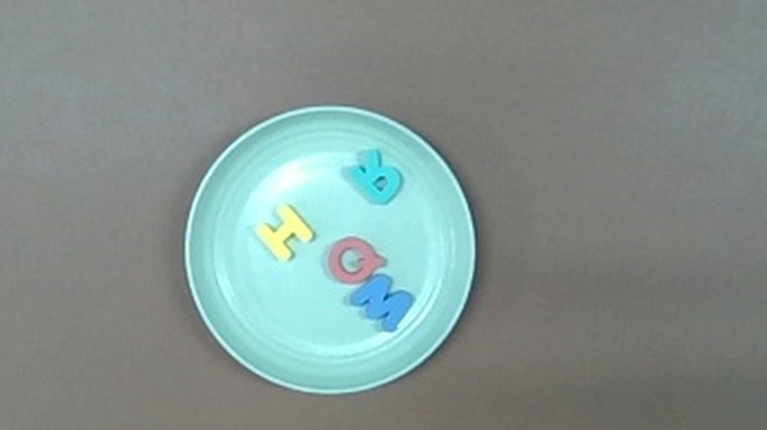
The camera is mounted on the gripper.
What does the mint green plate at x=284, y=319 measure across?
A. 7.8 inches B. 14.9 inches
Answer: A
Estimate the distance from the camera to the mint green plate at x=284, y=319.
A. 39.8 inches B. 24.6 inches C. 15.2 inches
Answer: B
